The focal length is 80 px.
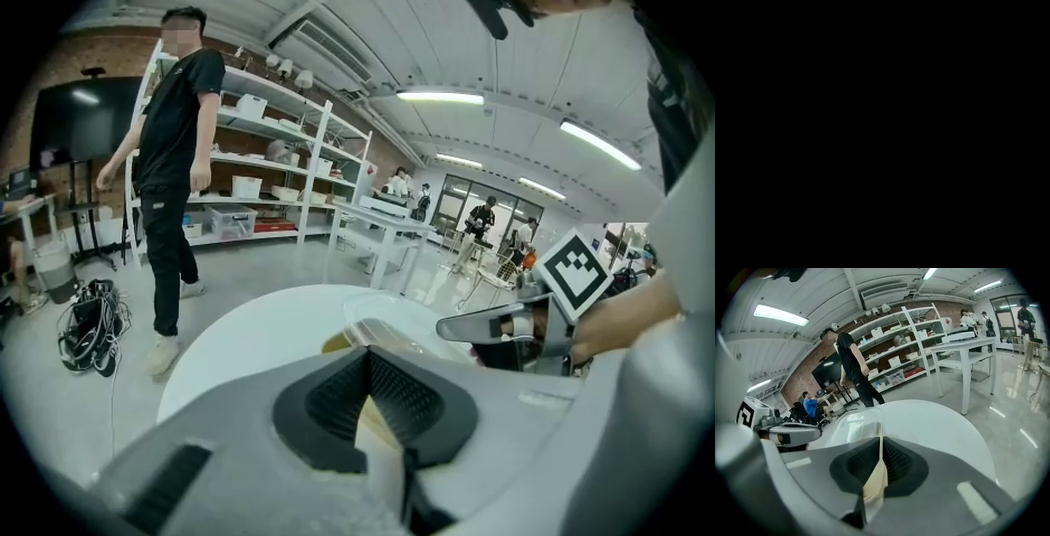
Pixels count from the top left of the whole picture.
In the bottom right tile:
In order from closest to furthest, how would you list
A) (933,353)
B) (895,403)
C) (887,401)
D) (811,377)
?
(895,403) < (933,353) < (887,401) < (811,377)

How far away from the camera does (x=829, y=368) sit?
2.060 m

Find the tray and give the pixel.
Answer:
(853,422)

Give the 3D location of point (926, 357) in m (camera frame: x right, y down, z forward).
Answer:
(1.544, -1.421, 2.351)

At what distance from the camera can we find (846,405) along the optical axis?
111.82 inches

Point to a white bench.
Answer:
[966,342]

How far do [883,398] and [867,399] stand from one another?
1.027 metres

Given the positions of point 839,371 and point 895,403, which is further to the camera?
point 839,371

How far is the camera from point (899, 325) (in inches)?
58.34

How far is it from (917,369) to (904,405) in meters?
2.191

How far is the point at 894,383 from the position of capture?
202.6 cm

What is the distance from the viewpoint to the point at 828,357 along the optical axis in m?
1.910

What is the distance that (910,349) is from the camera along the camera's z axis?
7.316 feet

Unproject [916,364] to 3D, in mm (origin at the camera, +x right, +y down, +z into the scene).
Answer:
(1153, -1156, 2430)

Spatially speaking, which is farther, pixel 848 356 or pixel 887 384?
pixel 887 384

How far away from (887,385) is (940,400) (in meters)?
1.426

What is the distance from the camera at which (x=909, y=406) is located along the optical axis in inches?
10.70

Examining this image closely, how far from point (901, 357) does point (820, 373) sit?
2648 mm

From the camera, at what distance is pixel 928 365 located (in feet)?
7.334
